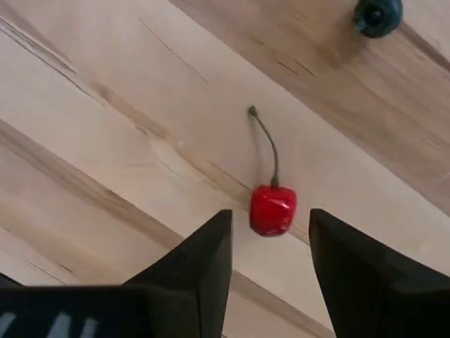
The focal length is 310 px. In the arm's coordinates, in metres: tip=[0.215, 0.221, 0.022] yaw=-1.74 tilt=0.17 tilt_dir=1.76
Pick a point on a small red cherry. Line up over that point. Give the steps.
Small red cherry: pixel (274, 197)
Where the gripper would land: (279, 193)
Offset right in the picture ≈ -0.003 m
Offset up in the picture ≈ -0.002 m
Picture right, in the arm's axes = (cos(yaw), sin(yaw)) = (cos(-1.74), sin(-1.74)) = (-0.168, -0.986)
Picture up, in the arm's axes = (-sin(yaw), cos(yaw)) = (0.986, -0.168)
Move = offset right · picture right + offset up · picture up = -0.003 · (-0.168, -0.986) + (-0.002) · (0.986, -0.168) = (-0.001, 0.003) m
New position = tip + move = (0.215, 0.221) + (-0.001, 0.003) = (0.214, 0.224) m
Length of the move = √((-0.001)² + 0.003²) = 0.003 m
Lined up already (within 0.02 m)? 0.003 < 0.02, so yes
